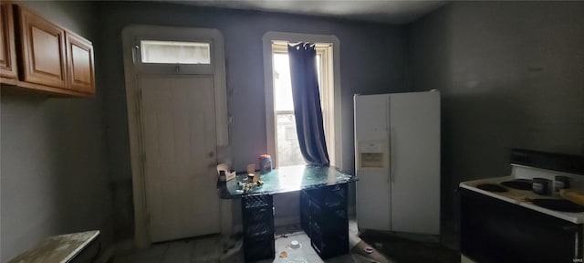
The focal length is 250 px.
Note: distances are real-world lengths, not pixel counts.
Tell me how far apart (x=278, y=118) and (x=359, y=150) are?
1072mm

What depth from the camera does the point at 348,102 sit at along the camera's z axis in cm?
327

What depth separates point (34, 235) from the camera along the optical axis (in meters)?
1.61

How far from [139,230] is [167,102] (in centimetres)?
138

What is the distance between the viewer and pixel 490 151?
2463 mm

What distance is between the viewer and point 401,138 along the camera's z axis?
2631mm

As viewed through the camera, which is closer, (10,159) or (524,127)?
(10,159)

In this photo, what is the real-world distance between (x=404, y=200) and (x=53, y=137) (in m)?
3.11

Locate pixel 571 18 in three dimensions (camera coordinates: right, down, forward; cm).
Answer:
(204, -82, 183)

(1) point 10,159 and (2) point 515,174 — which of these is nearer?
(1) point 10,159

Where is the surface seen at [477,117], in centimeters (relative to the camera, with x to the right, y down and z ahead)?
(189, -14, 256)

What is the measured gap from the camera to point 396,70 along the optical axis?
11.3 feet

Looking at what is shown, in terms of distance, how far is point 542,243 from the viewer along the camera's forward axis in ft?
4.91

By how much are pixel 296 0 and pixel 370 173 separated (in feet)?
6.58

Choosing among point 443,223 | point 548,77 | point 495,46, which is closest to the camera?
point 548,77

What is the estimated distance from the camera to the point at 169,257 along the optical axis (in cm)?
250

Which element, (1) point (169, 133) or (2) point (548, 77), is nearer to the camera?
(2) point (548, 77)

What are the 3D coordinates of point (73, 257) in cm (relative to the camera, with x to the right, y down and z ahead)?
(-122, 70, 140)

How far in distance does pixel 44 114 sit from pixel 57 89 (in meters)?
0.41

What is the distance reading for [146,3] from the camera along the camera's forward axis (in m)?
2.58

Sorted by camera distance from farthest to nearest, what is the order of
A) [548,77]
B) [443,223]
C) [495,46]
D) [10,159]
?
[443,223], [495,46], [548,77], [10,159]

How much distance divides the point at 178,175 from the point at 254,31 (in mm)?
1829

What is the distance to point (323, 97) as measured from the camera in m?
3.33
